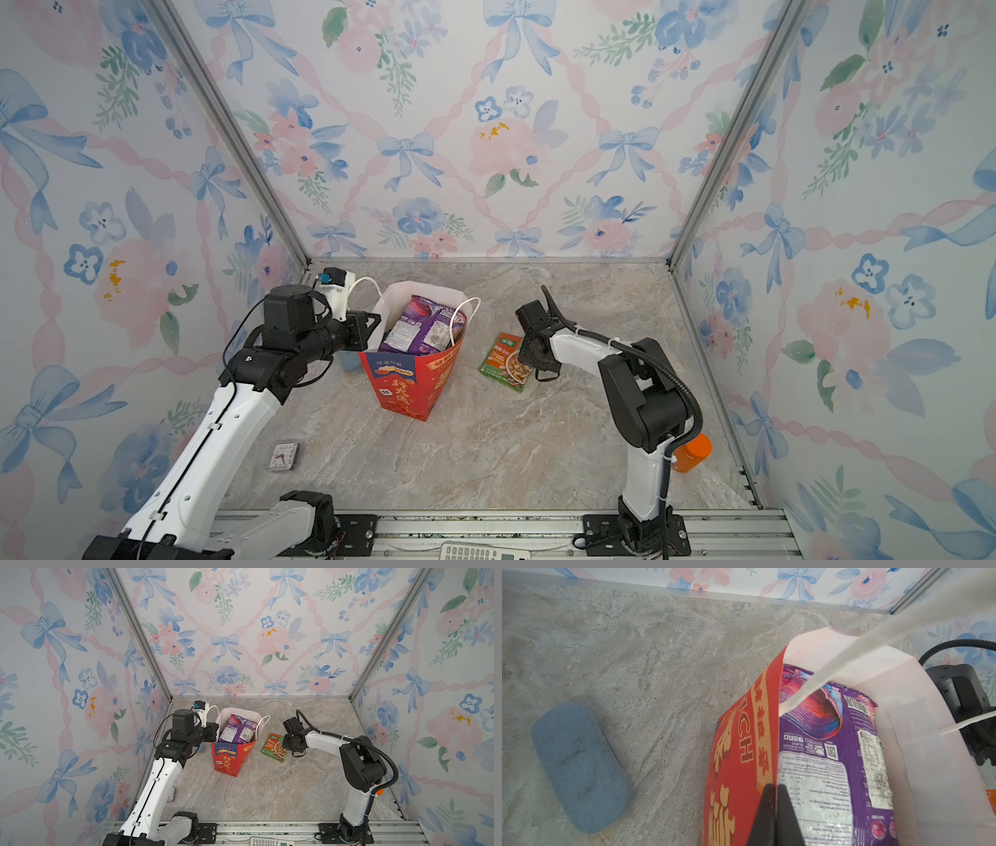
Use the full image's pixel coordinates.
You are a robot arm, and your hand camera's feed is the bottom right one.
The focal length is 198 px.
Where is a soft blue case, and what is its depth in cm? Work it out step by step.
Pixel: (580, 766)
Edge pixels: (550, 710), (612, 823)
Apparent span = sqrt((612 - 550)^2 + (823 - 710)^2) = 129 px
True span ≈ 15.9 cm
Distance from the camera = focal length * true span / apparent span = 198 * 15.9 / 129 = 24.4 cm
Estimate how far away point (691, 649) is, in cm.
40.3
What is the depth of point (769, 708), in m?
0.105
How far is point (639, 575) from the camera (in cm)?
43.0
